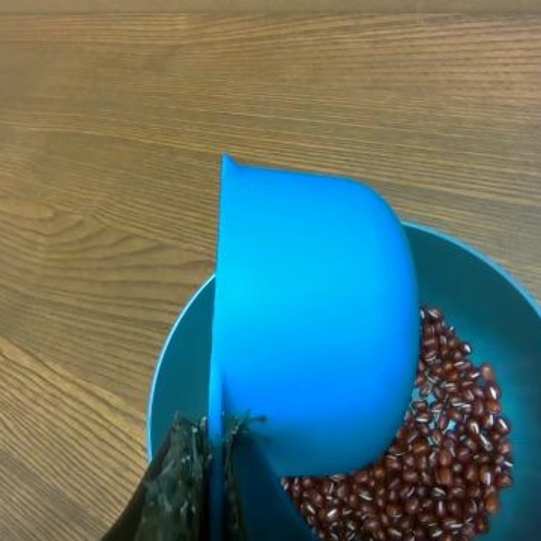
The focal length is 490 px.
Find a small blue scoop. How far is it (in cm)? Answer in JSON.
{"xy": [314, 295], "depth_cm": 9.7}
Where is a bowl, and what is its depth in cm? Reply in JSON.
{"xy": [495, 314], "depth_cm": 20.0}
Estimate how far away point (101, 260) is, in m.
0.409
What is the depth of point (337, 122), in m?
0.378
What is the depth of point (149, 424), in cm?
21.7
